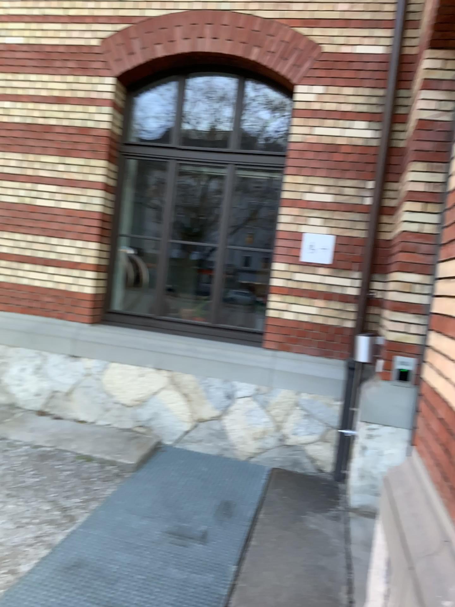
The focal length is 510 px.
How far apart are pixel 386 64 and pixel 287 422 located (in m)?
3.15

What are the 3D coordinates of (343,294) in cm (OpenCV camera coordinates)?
(101, -2, 436)

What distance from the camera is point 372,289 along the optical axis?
3938 mm

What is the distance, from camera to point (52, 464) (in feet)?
12.6

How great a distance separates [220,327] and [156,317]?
2.09 feet

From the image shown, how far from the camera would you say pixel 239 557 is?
2.94 metres

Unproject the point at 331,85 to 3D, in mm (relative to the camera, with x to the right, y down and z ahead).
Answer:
(908, -1825, 4371)

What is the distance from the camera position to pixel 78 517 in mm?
3178

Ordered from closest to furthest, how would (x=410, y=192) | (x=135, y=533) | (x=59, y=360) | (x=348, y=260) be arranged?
(x=135, y=533), (x=410, y=192), (x=348, y=260), (x=59, y=360)

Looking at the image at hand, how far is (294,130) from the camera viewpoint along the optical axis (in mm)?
4449

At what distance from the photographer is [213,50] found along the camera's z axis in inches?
181

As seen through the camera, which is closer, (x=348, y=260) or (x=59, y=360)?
(x=348, y=260)

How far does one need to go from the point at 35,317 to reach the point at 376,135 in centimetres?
350

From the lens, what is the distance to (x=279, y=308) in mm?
4512

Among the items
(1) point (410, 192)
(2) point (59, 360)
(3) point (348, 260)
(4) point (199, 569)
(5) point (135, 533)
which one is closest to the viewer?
(4) point (199, 569)

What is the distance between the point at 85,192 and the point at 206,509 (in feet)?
10.1

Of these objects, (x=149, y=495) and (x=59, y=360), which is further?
(x=59, y=360)

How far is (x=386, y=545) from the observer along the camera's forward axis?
66.7 inches

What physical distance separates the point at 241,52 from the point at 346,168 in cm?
141

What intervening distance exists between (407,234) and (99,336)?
287 cm

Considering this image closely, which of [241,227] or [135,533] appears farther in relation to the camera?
[241,227]

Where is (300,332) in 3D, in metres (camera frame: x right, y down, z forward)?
(0.66, 0.31, 4.49)

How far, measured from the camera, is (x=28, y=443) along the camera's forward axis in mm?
4137
